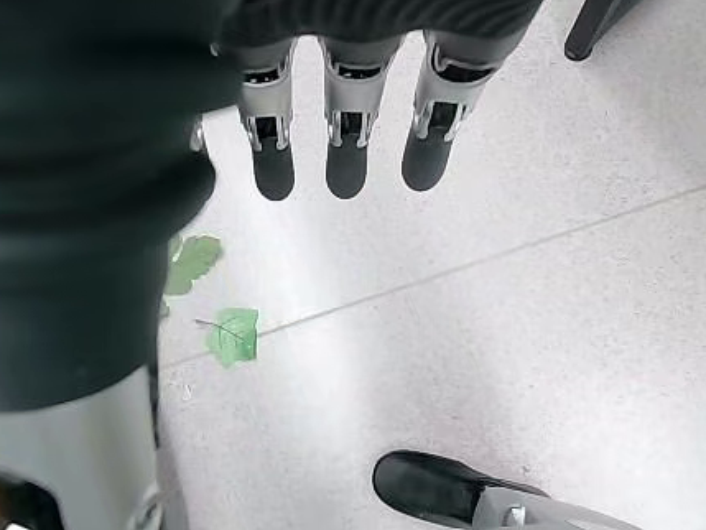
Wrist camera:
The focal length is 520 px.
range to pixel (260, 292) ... 25.6 inches.
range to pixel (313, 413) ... 23.7 inches.
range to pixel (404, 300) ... 25.5 inches.
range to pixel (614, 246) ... 26.3 inches.
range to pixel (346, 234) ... 26.6 inches.
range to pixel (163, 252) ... 2.5 inches.
